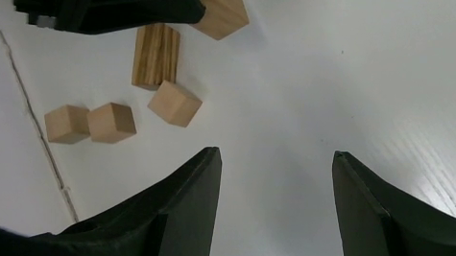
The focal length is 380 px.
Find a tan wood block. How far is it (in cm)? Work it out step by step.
Pixel: (174, 104)
Edges: (157, 92), (193, 116)
Apparent size = √((193 − 157)² + (116 − 92)²) = 43 px
Physical size ≈ 3.9 cm
Depth = focal length × physical size ÷ apparent size = 380 × 3.9 ÷ 43 = 34.5 cm
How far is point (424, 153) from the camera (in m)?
0.295
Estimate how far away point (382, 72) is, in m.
0.315
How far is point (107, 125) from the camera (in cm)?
35.0
